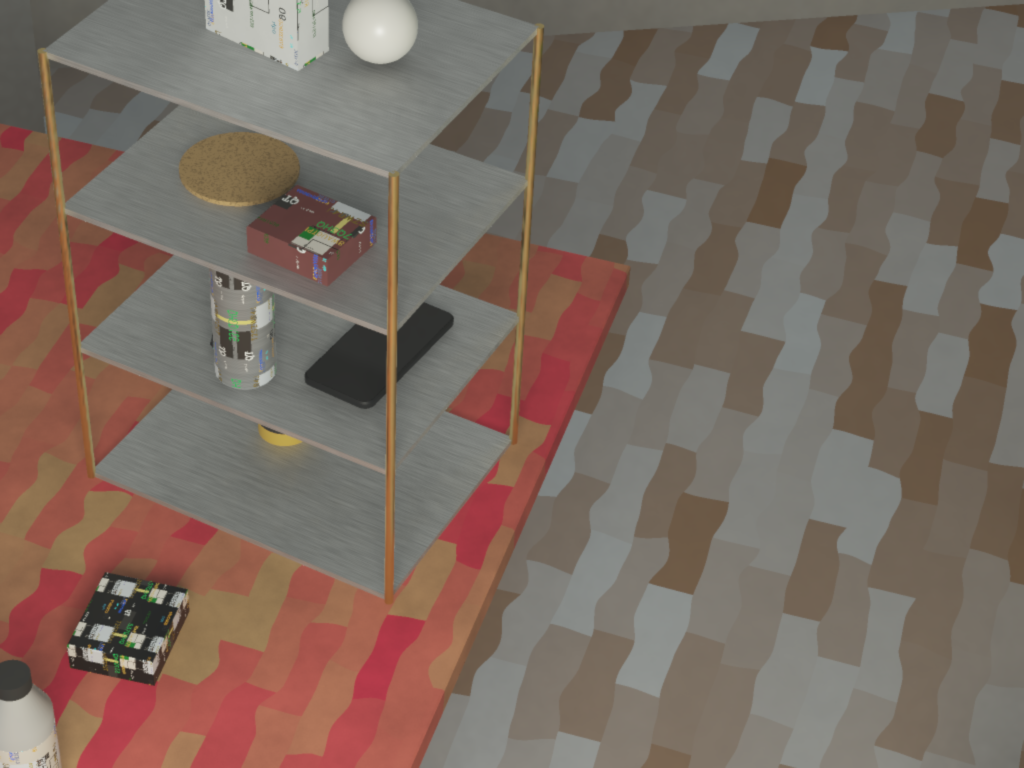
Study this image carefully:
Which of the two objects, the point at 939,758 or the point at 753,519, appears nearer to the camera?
the point at 939,758

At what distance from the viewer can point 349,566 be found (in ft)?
6.235

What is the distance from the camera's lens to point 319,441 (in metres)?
1.799

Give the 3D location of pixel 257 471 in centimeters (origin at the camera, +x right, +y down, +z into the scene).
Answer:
(-23.5, 8.1, 198.5)

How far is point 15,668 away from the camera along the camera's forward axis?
1.618 metres

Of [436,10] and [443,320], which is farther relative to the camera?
[443,320]

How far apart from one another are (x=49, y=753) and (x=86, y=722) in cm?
11.0

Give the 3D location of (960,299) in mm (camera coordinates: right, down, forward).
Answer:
(720, -136, 3448)

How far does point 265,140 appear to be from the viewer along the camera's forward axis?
6.077 ft

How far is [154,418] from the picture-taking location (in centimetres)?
203.3

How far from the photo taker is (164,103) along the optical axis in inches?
147.92

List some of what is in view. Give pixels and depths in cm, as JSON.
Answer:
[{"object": "phone", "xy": [366, 357], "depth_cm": 186.9}, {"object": "coaster", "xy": [239, 169], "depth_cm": 181.9}]

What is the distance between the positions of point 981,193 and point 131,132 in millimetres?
1459

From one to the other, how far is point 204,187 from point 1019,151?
2293 millimetres

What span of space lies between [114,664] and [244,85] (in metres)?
0.499

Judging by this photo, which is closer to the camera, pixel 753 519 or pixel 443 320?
pixel 443 320

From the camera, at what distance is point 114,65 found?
1.665m

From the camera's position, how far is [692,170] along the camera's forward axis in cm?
368.0
